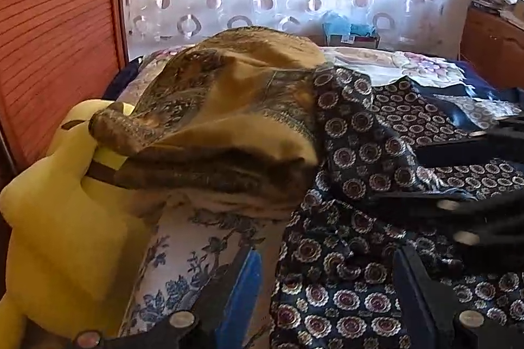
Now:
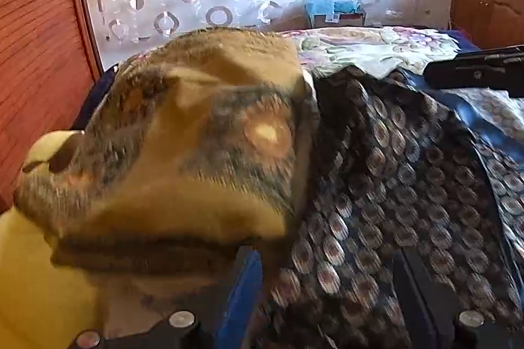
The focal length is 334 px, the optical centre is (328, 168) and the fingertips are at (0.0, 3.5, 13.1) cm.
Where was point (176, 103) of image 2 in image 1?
[232, 76]
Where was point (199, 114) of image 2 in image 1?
[252, 85]
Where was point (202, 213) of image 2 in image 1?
[266, 139]
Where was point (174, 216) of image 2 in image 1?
[245, 138]
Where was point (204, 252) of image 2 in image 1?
[256, 175]
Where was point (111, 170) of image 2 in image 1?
[175, 116]
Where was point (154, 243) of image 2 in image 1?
[221, 159]
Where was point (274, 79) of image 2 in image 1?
[313, 68]
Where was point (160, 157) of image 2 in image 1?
[221, 109]
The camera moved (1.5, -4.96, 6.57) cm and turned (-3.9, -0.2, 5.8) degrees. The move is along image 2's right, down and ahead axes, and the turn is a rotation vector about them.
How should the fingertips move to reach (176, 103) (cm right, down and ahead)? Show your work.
Same point in image 1: (232, 76)
Lens distortion: too large to triangulate
Depth ≈ 22.6 cm
Right of the camera ≈ -11.3 cm
Down from the camera ≈ -4.8 cm
Offset = (right, down, depth) − fingertips = (-11.3, -4.8, 22.6) − (0.0, 3.5, 13.1) = (-11.3, -8.3, 9.5) cm
Between the fingers? no
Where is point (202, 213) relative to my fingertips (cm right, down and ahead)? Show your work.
Same point in image 1: (266, 139)
Lens distortion: small
With the camera's turn undone = (266, 139) rotated by (3.9, 0.2, -5.8) degrees = (263, 122)
Parallax in y = 122 − 213 = -91 px
Pixels from centre = 122 − 168 = -46 px
Depth = (focal length × move down − pixels from centre × move ahead) / parallax = (334 × (-4.96) − (-46) × 6.57) / (-91) = (-1656.64 − (-302.22)) / (-91) = -1354.42 / (-91) = 14.9 cm
Right of the camera ≈ -6.0 cm
Down from the camera ≈ 2.1 cm
Offset = (right, down, depth) − fingertips = (-6.0, 2.1, 14.9) − (0.0, 3.5, 13.1) = (-6.0, -1.4, 1.8) cm
Between the fingers? no
